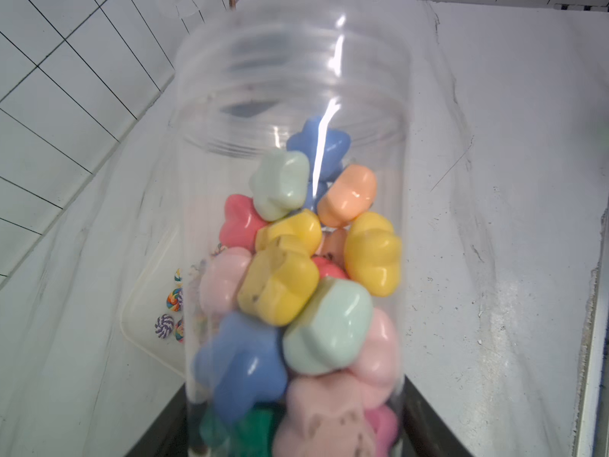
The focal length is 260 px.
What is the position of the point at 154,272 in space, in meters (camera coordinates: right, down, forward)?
(-0.200, 0.056, 0.333)

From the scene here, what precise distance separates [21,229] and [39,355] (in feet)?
0.703

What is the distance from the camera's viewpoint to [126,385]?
0.936 ft

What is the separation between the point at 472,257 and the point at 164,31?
0.649m

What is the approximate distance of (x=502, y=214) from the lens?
306 millimetres

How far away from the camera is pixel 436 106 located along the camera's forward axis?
0.379 meters

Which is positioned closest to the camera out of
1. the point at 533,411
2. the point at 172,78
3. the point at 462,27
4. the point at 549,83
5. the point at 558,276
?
the point at 533,411

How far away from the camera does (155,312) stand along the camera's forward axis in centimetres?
31.1

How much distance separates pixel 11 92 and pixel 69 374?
374 mm

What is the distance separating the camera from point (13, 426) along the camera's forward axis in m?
0.284

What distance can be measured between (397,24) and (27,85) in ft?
1.949

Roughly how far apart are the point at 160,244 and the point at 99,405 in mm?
183

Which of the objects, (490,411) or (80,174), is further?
(80,174)

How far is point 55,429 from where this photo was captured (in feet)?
0.908

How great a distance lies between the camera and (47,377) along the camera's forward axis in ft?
0.988

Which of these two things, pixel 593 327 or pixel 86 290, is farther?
pixel 86 290

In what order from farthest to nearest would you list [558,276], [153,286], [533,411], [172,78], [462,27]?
[172,78], [462,27], [153,286], [558,276], [533,411]

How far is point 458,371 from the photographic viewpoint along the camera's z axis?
252 millimetres

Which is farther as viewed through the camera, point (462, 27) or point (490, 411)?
point (462, 27)

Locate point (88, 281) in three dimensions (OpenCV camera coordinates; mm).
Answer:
(-301, 69, 345)

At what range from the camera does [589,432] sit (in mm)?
223

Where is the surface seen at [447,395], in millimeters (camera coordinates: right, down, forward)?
(133, 147, 246)

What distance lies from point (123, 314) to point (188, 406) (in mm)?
322
